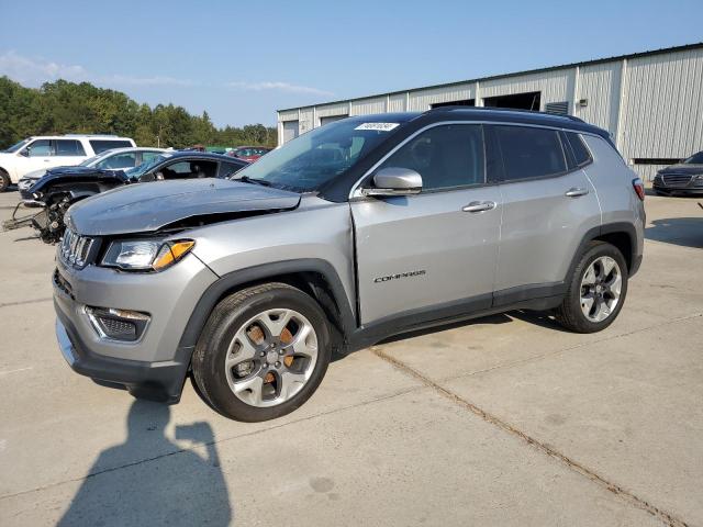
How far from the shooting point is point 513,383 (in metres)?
3.76

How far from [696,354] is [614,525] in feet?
8.25

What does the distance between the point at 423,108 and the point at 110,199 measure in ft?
95.0

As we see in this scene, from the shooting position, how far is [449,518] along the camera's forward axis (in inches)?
94.6

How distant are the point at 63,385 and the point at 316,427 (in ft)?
6.00

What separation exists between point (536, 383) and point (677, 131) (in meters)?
21.1

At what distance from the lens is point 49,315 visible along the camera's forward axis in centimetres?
528

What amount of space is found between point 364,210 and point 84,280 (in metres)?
1.60

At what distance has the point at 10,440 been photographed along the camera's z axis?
9.98 feet

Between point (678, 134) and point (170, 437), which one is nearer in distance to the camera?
point (170, 437)

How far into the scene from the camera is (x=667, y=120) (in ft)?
69.3

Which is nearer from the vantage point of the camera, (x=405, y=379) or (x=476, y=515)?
(x=476, y=515)

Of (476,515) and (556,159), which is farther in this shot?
(556,159)

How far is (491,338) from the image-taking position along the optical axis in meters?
4.62

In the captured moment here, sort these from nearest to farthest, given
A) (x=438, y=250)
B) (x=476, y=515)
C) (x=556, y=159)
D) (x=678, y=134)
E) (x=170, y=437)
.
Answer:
(x=476, y=515)
(x=170, y=437)
(x=438, y=250)
(x=556, y=159)
(x=678, y=134)

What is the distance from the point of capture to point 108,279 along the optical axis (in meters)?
2.82

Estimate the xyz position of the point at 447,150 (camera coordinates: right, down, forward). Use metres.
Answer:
(0.66, -0.78, 3.84)

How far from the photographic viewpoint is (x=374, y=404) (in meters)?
3.44

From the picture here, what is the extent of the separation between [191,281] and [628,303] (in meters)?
4.67

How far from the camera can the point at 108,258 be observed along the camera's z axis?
2.89 m

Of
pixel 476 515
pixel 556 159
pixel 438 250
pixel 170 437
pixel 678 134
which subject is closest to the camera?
pixel 476 515

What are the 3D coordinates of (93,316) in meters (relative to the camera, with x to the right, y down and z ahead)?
(-1.36, 0.28, 2.92)

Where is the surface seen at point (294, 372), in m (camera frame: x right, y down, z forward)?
(-0.33, 0.65, 3.28)
